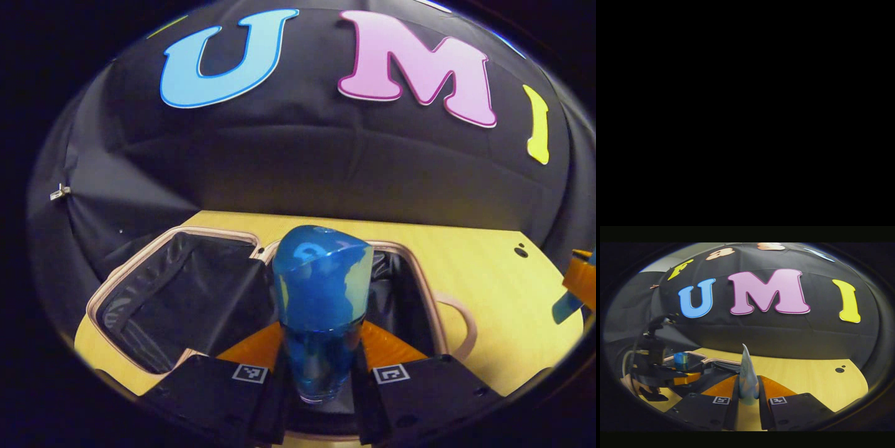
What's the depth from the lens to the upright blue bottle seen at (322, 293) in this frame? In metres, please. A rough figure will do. I'd estimate 0.09 metres.
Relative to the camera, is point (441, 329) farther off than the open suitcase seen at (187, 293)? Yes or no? no
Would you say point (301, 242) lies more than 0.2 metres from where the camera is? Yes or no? no
